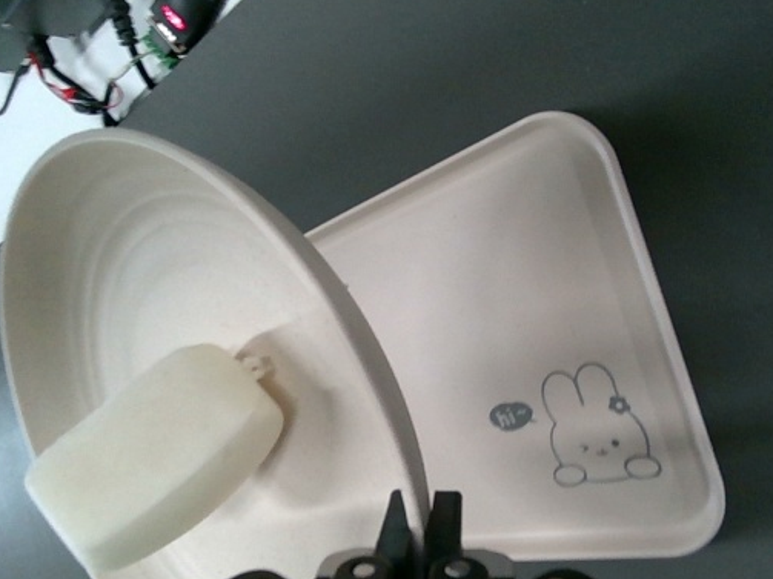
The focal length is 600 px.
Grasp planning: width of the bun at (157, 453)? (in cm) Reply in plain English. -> To fit around the bun at (157, 453), the fingers should spread 5.0 cm.
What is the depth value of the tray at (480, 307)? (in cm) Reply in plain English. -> The tray at (480, 307) is at a depth of 31.9 cm.
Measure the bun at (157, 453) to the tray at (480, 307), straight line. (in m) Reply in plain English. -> The real-world distance between the bun at (157, 453) and the tray at (480, 307) is approximately 0.180 m.
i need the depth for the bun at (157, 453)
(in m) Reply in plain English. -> The bun at (157, 453) lies at roughly 0.181 m from the camera.
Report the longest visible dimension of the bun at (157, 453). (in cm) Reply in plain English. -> The physical length of the bun at (157, 453) comes to roughly 7.5 cm.
